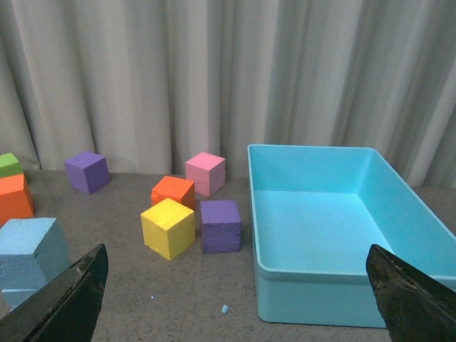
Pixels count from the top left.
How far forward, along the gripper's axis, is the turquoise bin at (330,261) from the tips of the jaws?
10.8 inches.
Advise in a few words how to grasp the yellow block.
Grip gently across two opposite sides.
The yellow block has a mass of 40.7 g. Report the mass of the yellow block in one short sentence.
The yellow block has a mass of 40.7 g.
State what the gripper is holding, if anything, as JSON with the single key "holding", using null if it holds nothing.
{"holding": null}
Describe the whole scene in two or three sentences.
Several colored blocks, including blue, orange, green, purple, yellow and pink ones, are spread over a dark gray surface to the left of an open light blue bin. A gray curtain hangs behind them. Two dark, ridged gripper fingers reach in from the left and right edges of the view.
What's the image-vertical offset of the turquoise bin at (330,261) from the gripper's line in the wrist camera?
Down 10.6 inches.
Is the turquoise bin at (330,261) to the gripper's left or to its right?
Right.
